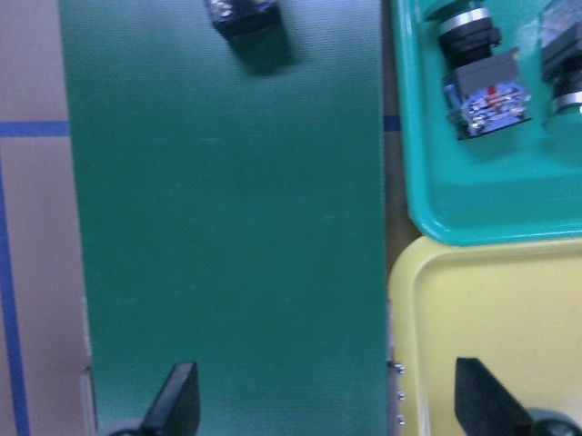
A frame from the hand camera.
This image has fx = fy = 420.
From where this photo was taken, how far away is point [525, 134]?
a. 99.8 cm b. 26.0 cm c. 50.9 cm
b
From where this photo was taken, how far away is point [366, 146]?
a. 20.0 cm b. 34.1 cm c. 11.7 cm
a
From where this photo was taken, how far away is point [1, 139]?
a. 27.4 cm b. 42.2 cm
a
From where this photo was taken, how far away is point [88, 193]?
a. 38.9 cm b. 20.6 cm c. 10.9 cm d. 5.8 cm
b
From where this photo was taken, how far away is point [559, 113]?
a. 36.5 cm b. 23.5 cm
b
